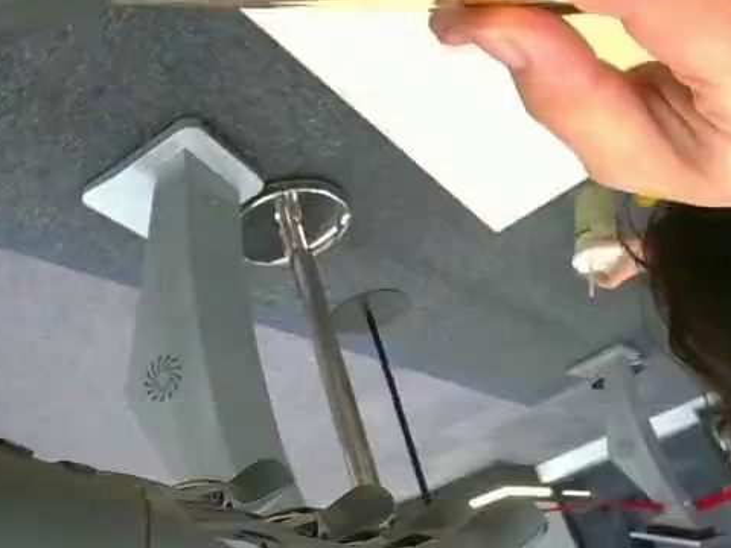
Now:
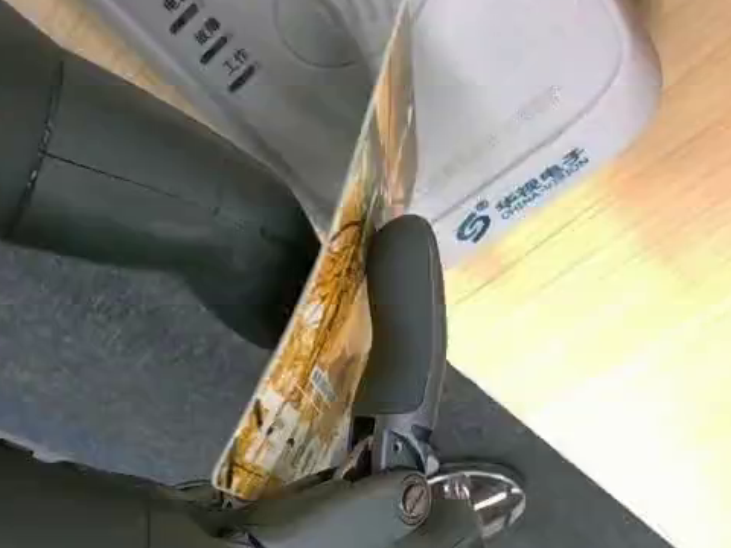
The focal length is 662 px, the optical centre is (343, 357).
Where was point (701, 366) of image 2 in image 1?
out of view
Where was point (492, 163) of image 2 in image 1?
out of view
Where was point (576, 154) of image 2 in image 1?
out of view
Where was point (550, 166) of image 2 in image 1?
out of view
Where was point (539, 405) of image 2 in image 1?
out of view
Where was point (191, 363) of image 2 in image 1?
out of view
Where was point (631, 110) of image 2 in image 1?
out of view
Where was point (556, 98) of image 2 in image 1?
out of view
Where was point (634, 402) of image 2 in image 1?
out of view
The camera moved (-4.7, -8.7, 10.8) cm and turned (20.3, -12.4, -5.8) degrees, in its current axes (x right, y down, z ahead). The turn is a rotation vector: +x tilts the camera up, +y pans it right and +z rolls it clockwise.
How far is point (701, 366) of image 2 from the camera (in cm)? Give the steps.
Same point in image 1: out of view, so can't triangulate
Depth ≈ 25.6 cm
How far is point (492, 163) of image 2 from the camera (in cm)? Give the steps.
Same point in image 1: out of view, so can't triangulate
Depth ≈ 16.0 cm
